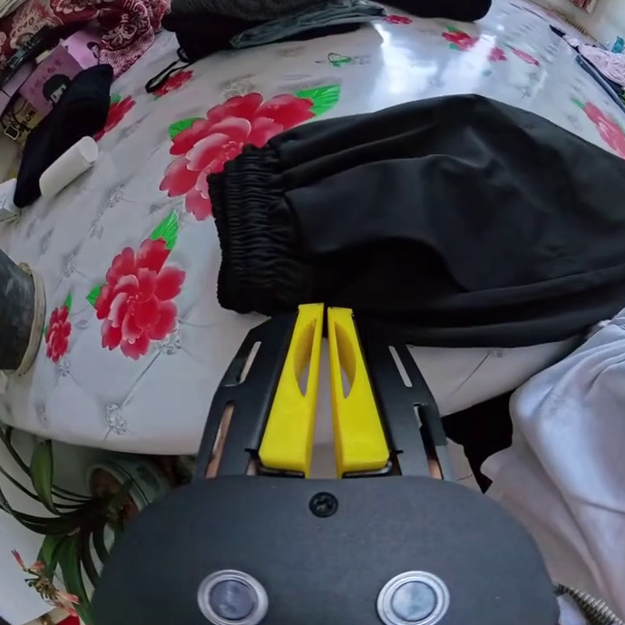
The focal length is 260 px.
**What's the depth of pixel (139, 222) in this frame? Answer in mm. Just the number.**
291

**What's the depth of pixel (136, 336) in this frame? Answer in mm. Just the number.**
259

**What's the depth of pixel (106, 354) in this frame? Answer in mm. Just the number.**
261

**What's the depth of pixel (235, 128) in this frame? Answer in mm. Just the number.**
295

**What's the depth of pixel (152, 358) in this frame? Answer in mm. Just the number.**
251

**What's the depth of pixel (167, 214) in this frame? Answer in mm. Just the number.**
286

